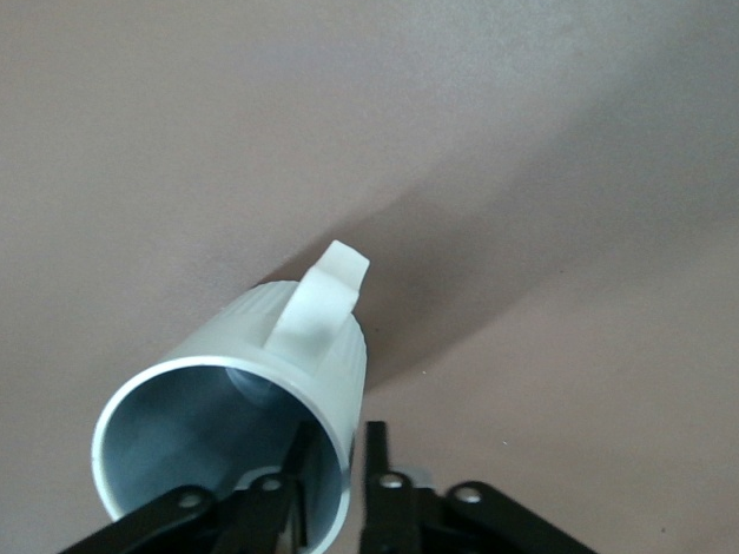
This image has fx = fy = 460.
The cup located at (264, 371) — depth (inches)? 5.1 inches
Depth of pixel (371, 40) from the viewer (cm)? 20.0 centimetres
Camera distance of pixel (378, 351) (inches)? 9.4 inches
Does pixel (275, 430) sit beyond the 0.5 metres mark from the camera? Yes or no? no
